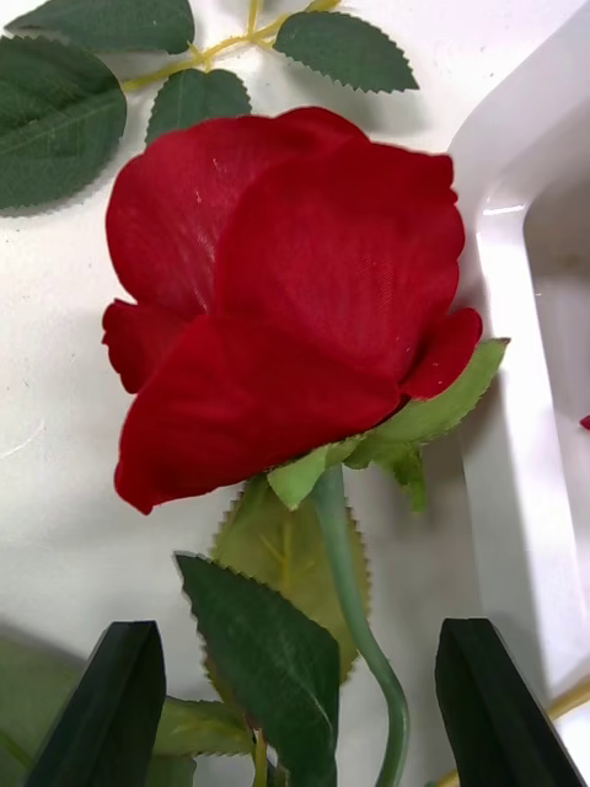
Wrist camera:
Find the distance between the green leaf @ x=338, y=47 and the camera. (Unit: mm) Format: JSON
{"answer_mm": 147}

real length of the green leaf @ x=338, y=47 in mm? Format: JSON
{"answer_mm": 45}

